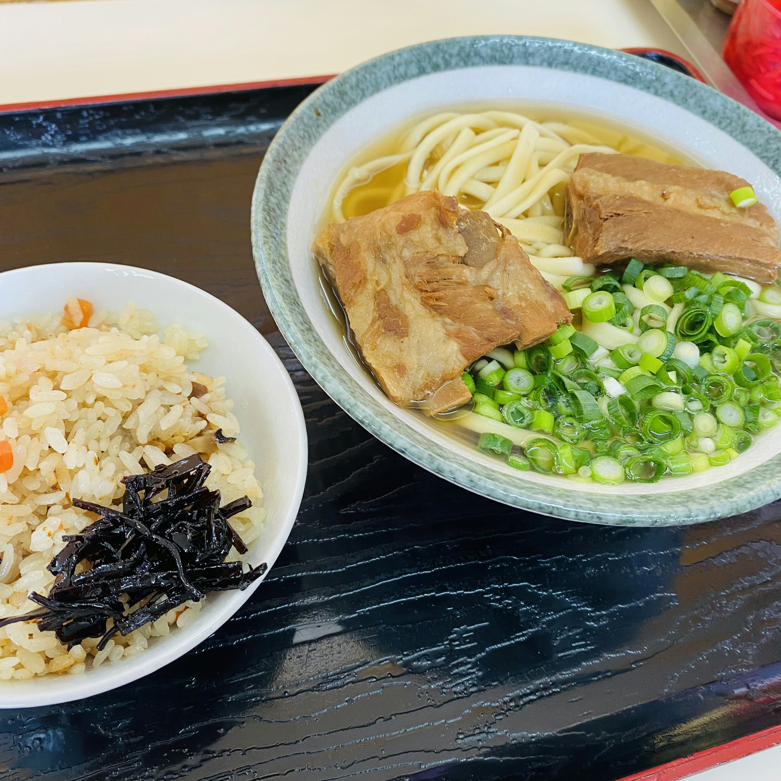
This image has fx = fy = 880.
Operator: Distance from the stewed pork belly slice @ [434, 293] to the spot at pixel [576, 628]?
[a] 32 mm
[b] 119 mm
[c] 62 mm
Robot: [b]
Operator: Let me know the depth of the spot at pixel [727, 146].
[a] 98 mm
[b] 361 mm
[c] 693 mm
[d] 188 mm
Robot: [b]
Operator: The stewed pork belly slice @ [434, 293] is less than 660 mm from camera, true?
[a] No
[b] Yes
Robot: [b]
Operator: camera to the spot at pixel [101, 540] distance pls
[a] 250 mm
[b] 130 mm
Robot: [a]
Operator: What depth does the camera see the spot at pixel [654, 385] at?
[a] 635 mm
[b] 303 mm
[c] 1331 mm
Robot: [b]
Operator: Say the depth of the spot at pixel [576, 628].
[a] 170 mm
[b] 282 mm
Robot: [b]
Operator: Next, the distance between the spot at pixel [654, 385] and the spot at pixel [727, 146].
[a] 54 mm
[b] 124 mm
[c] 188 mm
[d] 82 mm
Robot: [b]
